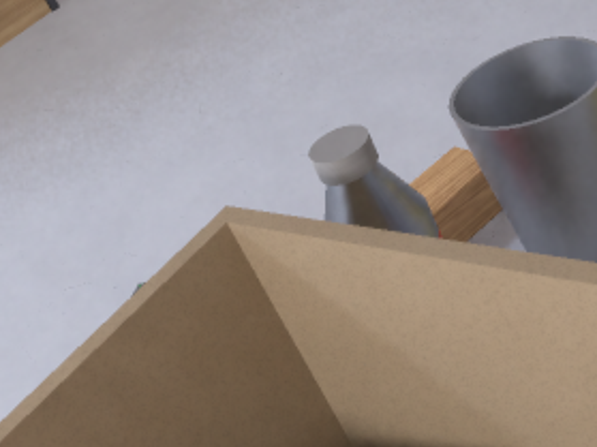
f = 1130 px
Query: camera to the cup at (553, 155) distance pls
Measure in centimetres.
Result: It's roughly 57.6 cm from the lens.
Query: Depth difference? pixel (294, 48) vs. pixel (65, 341). Measure in centimetres.
Result: Roughly 25.3 cm farther from the camera.
Query: Give me the range from the camera to pixel (347, 364). Measure in centimetres.
Result: Depth: 49.7 cm.
Query: Estimate the camera's range to pixel (585, 163). Measure in centimetres.
Result: The camera is 58.4 cm from pixel (585, 163).
Query: If you measured straight from the cup at (553, 155) to pixel (65, 341) with a ruler, what would you get (centimetres)?
Result: Estimated: 38.7 cm.
Query: between pixel (341, 321) and pixel (471, 54) which is further from camera
Result: Pixel (471, 54).
Query: What is the distance between pixel (585, 163) and pixel (471, 54), measured point to point (centimetres)?
Result: My estimate is 33.4 cm.
Query: Pixel (163, 409) to pixel (341, 321), how far (centimetres)?
Result: Somewhere around 8.2 cm.
